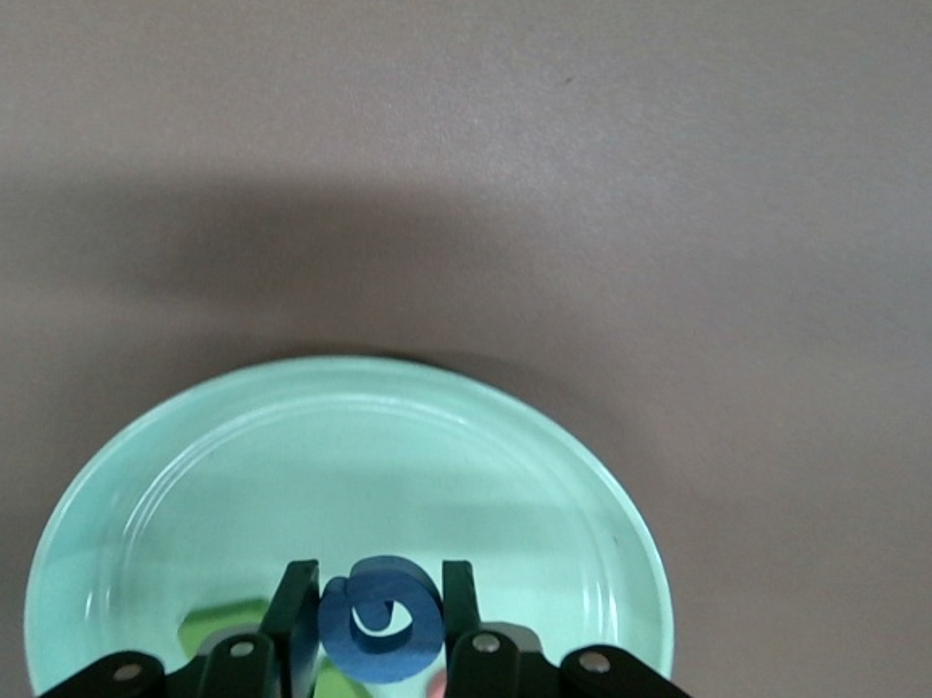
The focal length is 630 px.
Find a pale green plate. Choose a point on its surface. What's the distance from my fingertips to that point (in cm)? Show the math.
Where the fingertips would meet: at (378, 593), depth: about 16.4 cm
Pale green plate: at (331, 460), depth: about 19.6 cm
Forward = object depth - fingertip depth = 19.6 - 16.4 = 3.2 cm
Right of the fingertips: about -1.7 cm
Down from the fingertips: about -3.0 cm
Distance = sqrt(forward^2 + right^2 + down^2) = sqrt(3.2^2 + (-1.7)^2 + (-3.0)^2) = 4.7 cm
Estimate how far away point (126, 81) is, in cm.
16.9
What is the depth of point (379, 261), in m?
0.183
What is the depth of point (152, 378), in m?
0.192
